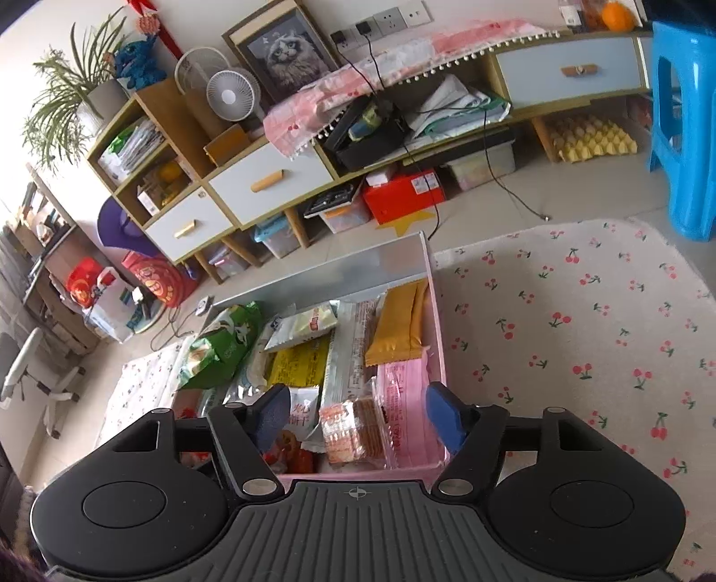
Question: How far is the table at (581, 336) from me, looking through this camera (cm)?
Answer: About 19.2 cm.

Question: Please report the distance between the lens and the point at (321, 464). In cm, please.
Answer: About 20.7 cm.

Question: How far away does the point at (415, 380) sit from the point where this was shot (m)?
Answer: About 0.204 m.

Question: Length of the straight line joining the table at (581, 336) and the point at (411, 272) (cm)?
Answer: About 16.2 cm.

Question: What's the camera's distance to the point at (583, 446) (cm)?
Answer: About 6.6 cm.

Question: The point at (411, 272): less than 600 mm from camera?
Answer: Yes.

